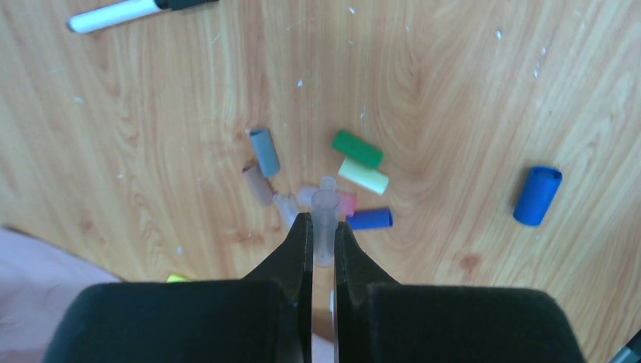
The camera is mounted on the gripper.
How long is the bigger blue cap at (543, 177), in cm? Answer in a sentence. My estimate is 3.3 centimeters.
Distance of the green cap at (366, 154) from the lens, in cm? Tell me briefly. Around 19.1 centimeters.
What is the distance between the camera and the bigger blue cap at (543, 177), in cm? Tell me briefly. Close to 16.8 centimeters.
